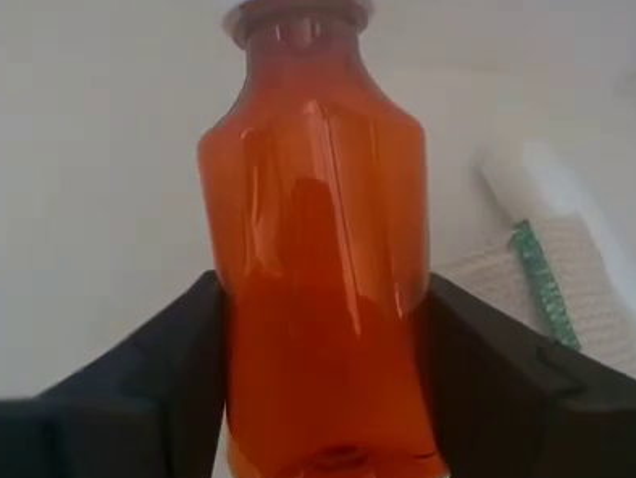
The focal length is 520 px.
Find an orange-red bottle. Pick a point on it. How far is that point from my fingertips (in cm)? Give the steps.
Where the fingertips would meet: pixel (313, 307), depth: about 10.9 cm
Orange-red bottle: pixel (313, 152), depth: about 8.4 cm
Forward = object depth - fingertip depth = 8.4 - 10.9 = -2.5 cm
Right of the fingertips: about -0.2 cm
Down from the fingertips: about -2.9 cm
Distance = sqrt(forward^2 + right^2 + down^2) = sqrt((-2.5)^2 + (-0.2)^2 + (-2.9)^2) = 3.8 cm
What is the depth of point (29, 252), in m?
0.177
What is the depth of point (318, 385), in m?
0.081
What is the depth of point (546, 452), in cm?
6.2
